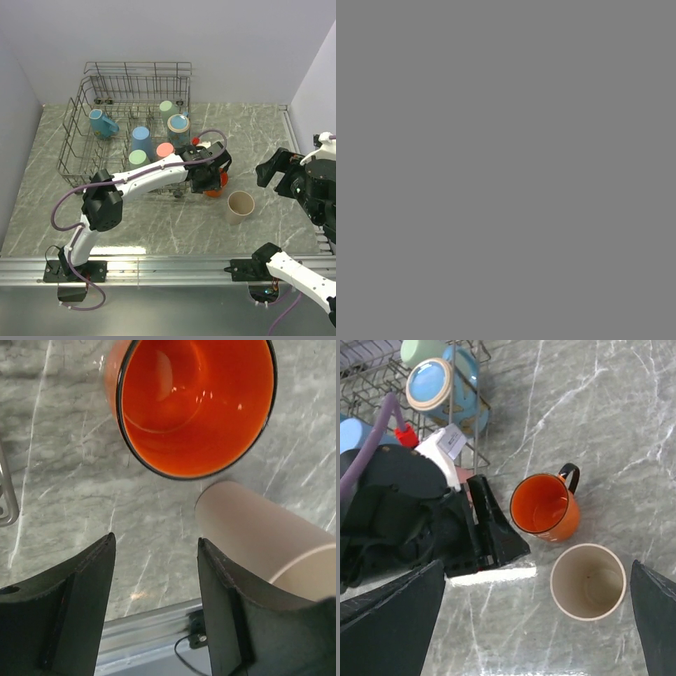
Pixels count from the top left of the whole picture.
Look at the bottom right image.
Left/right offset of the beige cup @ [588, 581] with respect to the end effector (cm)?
6.6 cm right
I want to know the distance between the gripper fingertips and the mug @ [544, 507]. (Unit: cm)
39.4 cm
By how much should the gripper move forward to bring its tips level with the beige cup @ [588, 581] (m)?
0.175 m
